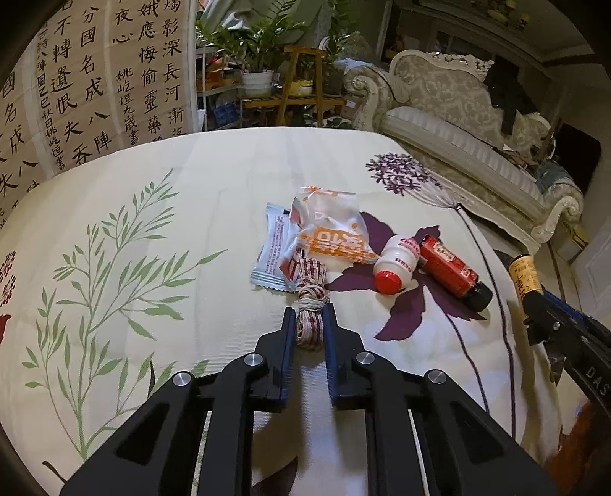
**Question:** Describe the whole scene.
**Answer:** A table with a plant-patterned cloth holds a striped bundle, small packets and little bottles, with black gripper fingers in front. Behind it are an ornate patterned sofa and some potted plants. A hanging with Chinese characters is at the upper left.

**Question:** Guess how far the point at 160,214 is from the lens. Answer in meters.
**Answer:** 0.175

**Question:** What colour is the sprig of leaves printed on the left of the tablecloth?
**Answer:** Green

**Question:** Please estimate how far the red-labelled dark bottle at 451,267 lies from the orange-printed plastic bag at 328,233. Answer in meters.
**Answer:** 0.091

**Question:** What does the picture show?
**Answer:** A black gripper reaches toward a striped, tied bundle on a table, near some wrappers and small bottles.

